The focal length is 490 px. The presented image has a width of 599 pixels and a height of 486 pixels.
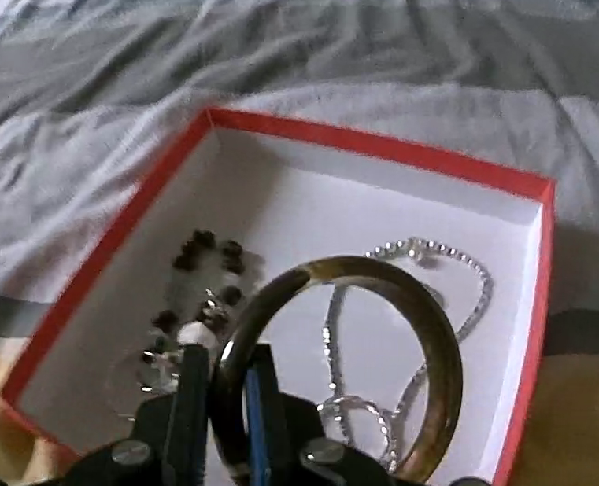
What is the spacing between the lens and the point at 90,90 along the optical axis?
36.5cm

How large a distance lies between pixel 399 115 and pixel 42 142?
265mm

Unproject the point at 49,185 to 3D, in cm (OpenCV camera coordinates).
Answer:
(-17.1, -4.0, 29.9)

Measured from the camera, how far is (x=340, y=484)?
69mm

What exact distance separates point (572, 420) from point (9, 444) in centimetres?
26.6

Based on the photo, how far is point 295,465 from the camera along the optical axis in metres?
0.074

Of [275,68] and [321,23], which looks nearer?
[275,68]

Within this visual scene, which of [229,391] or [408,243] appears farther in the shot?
[408,243]

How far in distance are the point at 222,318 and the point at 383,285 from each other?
4.73 inches

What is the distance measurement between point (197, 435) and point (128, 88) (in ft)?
1.134

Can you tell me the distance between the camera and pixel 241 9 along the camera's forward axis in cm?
43.8

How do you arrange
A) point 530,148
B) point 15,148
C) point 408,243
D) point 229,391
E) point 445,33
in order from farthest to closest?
point 445,33, point 15,148, point 530,148, point 408,243, point 229,391

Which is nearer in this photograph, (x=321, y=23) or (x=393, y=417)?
(x=393, y=417)

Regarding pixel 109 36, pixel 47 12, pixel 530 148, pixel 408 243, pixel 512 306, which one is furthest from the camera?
pixel 47 12

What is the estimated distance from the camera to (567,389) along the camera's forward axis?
19.4 centimetres

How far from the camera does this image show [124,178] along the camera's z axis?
292 millimetres

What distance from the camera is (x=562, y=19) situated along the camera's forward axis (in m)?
0.407

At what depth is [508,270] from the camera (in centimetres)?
23.8

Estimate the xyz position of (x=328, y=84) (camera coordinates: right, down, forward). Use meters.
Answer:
(0.023, -0.114, 0.338)

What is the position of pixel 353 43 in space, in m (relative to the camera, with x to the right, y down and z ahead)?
(0.049, -0.164, 0.376)

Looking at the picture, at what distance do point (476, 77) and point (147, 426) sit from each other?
0.341 m

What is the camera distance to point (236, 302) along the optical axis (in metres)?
0.240

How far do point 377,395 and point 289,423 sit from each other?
132 millimetres
